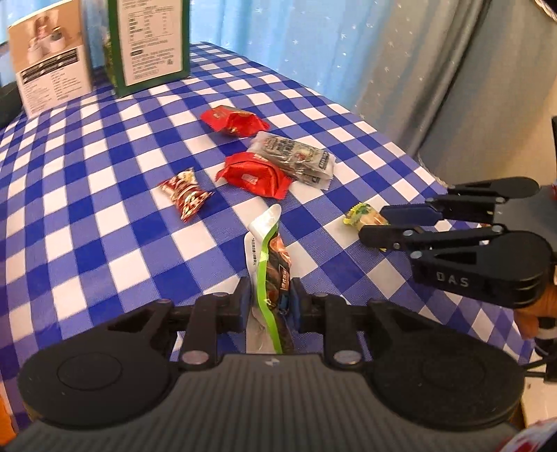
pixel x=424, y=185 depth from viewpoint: 11 inches
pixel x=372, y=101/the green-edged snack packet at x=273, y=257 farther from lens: pixel x=372, y=101
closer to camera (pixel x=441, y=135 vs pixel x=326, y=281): pixel x=326, y=281
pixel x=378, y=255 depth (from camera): 8 inches
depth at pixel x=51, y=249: 6 inches
